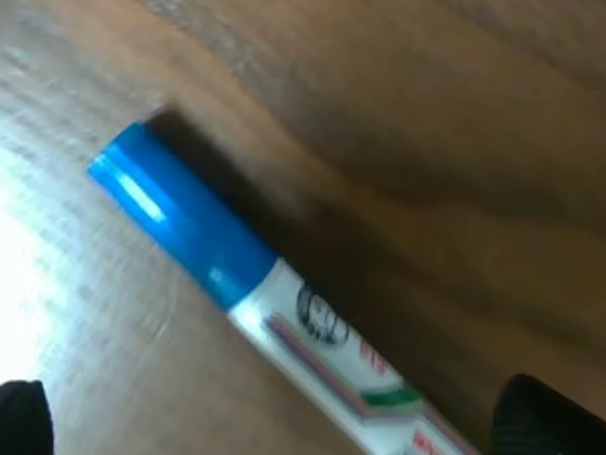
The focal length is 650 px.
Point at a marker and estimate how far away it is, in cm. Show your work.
Location: (303, 339)
Edges: (283, 373), (338, 316)
Size in the image = √((338 − 283)² + (373 − 316)²) = 79 px
Physical size ≈ 1.5 cm
Depth = focal length × physical size / size in the image = 650 × 1.5 / 79 = 12.3 cm
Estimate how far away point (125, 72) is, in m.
0.128
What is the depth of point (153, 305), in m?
0.136
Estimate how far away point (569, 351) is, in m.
0.136
